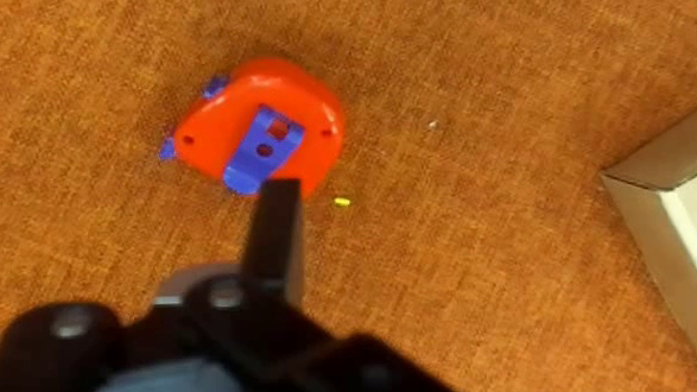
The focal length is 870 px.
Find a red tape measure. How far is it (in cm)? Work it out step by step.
Location: (305, 125)
Endpoints: (204, 93), (328, 170)
Span in the image = √((328 - 204)² + (170 - 93)²) = 146 px
True span ≈ 5.6 cm
Depth = focal length × true span / span in the image = 870 × 5.6 / 146 = 33.4 cm
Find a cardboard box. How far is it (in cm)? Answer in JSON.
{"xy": [683, 269], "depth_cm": 36.3}
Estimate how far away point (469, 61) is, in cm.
38.0
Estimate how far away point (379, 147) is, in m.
0.374
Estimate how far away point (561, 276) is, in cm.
39.6
